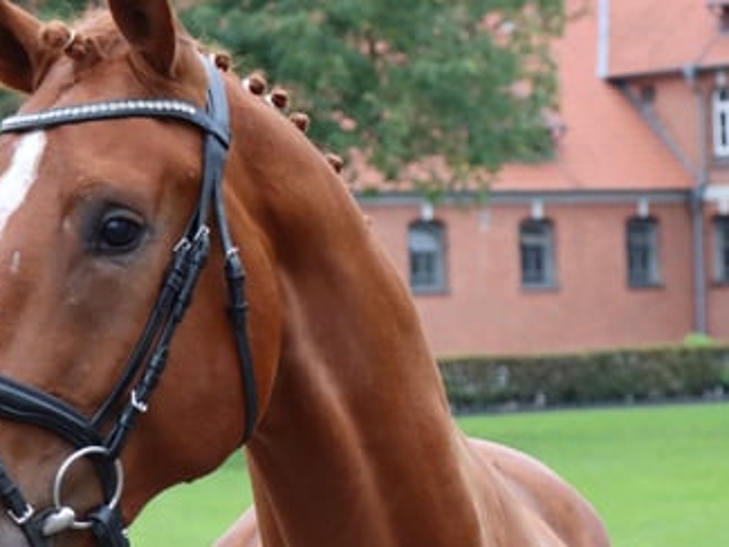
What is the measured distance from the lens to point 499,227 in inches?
1626

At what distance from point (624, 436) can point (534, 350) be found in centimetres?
1161

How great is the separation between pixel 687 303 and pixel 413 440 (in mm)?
41266

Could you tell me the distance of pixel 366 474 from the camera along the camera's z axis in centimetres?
287

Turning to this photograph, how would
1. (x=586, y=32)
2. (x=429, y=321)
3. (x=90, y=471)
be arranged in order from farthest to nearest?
(x=586, y=32) → (x=429, y=321) → (x=90, y=471)

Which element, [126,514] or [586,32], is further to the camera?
[586,32]

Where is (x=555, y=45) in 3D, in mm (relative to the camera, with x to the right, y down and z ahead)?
(4245, -5080, 46525)

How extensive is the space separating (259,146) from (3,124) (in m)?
0.36

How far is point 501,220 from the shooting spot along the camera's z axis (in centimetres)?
4131

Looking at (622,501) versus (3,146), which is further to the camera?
(622,501)

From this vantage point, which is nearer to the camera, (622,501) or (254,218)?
(254,218)

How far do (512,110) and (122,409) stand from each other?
23.5 meters

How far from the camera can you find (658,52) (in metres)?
45.1

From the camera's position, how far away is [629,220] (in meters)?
43.3

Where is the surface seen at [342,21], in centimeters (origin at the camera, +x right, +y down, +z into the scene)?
(-27, -294, 2416)

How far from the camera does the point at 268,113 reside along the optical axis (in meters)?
2.91

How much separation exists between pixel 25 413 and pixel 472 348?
38.5 metres

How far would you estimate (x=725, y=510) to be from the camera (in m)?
19.6

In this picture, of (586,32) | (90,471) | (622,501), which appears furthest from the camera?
(586,32)

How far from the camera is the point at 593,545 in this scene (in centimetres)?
456

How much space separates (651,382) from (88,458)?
3535 centimetres

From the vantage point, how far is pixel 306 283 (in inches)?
113

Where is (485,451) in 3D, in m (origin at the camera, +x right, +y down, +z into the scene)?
(0.25, 0.37, 4.32)
